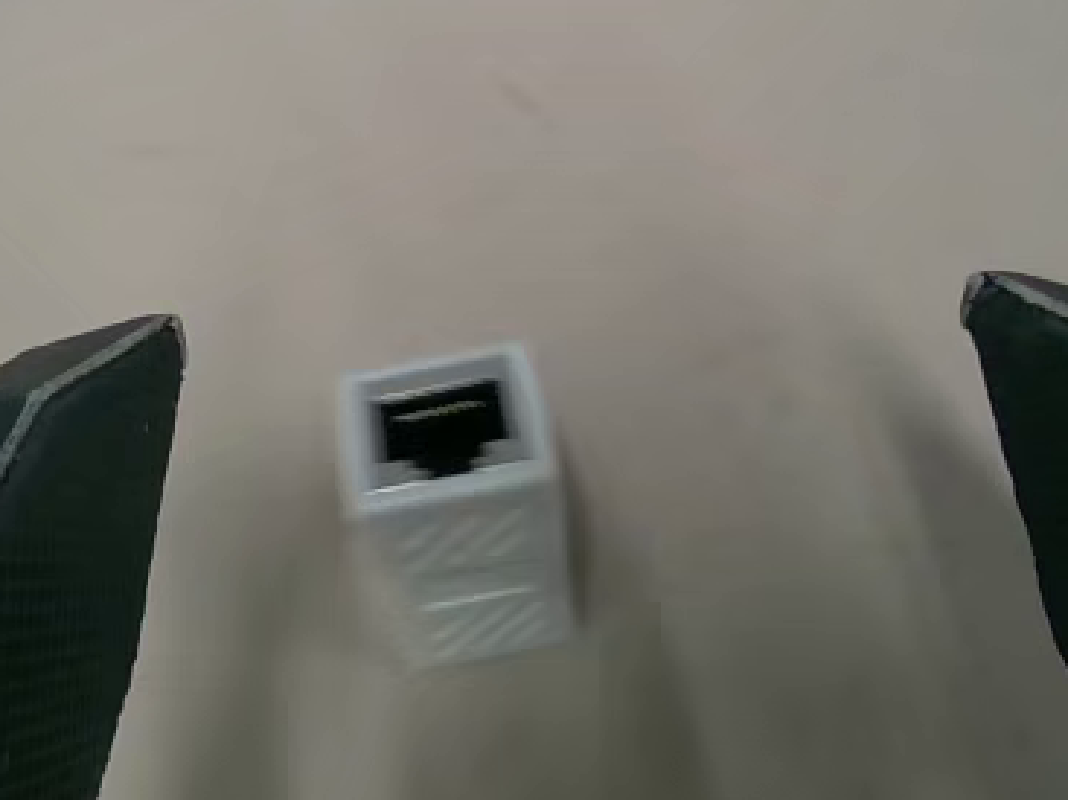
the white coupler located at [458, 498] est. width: 2 cm
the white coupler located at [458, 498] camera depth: 11 cm
